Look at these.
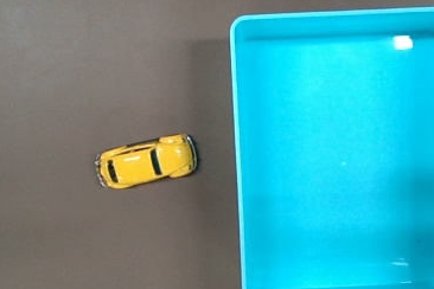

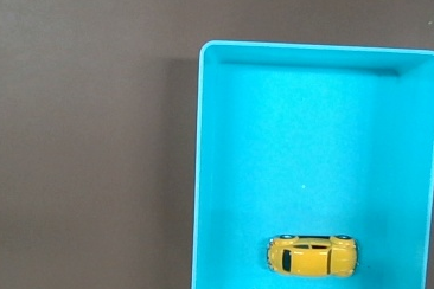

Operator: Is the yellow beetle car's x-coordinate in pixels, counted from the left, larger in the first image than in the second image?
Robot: no
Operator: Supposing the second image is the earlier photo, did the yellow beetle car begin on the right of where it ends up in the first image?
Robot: yes
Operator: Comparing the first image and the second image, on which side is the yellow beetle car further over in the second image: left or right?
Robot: right
